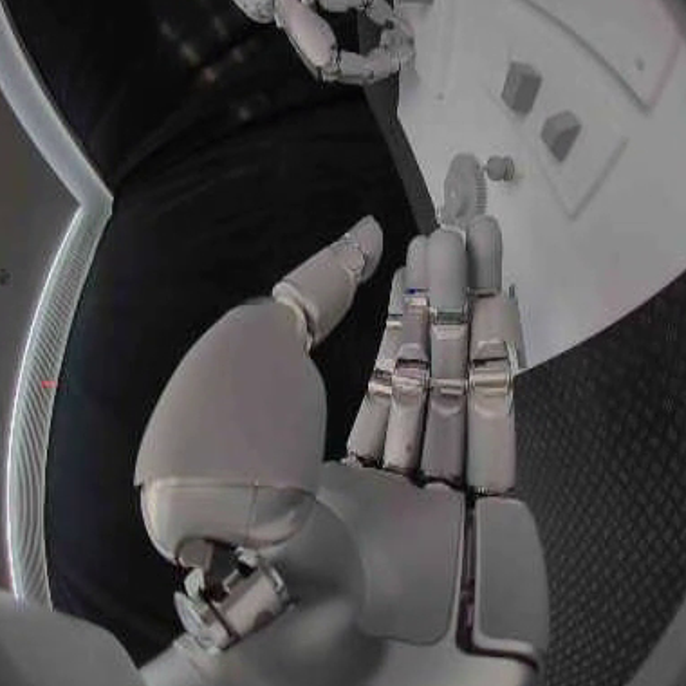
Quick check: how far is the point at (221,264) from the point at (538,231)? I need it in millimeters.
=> 1124 millimeters
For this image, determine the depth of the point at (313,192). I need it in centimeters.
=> 103.9 centimeters
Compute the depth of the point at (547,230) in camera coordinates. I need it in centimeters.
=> 11.3 centimeters
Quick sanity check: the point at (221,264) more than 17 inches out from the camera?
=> Yes
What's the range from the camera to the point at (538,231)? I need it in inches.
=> 4.8 inches
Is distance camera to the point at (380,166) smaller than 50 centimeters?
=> No
